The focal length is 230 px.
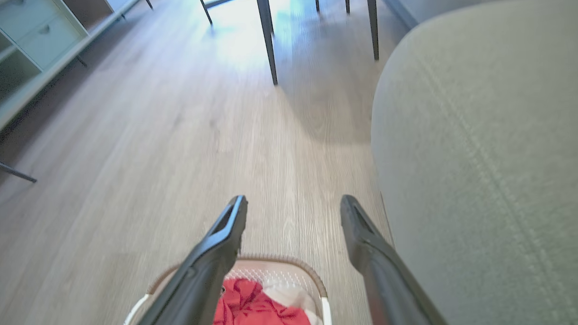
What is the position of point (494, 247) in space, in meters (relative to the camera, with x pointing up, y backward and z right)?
(-0.059, -0.156, 0.144)

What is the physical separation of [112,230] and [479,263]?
2.803 feet

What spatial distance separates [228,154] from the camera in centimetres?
74.9

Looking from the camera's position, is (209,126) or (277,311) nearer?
(277,311)

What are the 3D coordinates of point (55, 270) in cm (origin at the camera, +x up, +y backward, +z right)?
(-31.3, -64.4, -67.6)

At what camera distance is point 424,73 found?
0.255 metres

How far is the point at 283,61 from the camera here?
1002 millimetres

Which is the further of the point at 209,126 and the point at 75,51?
the point at 75,51

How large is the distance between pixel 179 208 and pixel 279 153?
1.076ft

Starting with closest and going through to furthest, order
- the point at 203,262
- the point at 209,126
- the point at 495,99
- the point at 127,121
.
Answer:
the point at 203,262
the point at 495,99
the point at 209,126
the point at 127,121

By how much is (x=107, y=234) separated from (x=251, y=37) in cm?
109.3

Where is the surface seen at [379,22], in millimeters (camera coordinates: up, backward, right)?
(611, -1000, 395)

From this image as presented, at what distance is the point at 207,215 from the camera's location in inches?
24.66

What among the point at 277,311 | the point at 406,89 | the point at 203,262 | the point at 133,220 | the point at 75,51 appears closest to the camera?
the point at 203,262

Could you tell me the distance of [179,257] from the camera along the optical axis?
22.46 inches

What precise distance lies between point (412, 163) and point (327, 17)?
1153 millimetres

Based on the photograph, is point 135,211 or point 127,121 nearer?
point 135,211

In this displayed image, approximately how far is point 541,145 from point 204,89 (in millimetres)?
1094

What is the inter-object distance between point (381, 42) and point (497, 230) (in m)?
0.937

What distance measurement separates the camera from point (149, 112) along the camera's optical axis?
3.408ft

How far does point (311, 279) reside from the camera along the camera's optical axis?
350 millimetres

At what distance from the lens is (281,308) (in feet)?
1.298

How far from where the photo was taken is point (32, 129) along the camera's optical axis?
1.298 metres
